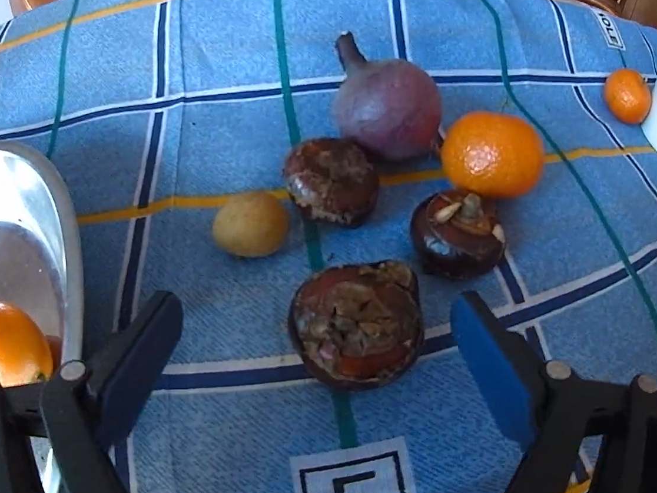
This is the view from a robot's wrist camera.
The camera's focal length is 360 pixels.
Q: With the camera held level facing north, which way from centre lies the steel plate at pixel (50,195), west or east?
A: west
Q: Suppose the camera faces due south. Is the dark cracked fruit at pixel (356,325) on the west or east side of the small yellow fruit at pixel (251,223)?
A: west
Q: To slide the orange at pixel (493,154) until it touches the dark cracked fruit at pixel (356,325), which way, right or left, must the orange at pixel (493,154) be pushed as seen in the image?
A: left
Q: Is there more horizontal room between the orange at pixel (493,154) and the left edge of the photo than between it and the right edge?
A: yes
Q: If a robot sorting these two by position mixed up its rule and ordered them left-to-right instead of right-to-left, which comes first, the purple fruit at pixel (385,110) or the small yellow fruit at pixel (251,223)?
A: the small yellow fruit
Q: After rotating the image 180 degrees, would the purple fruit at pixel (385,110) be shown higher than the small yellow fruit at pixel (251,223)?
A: no
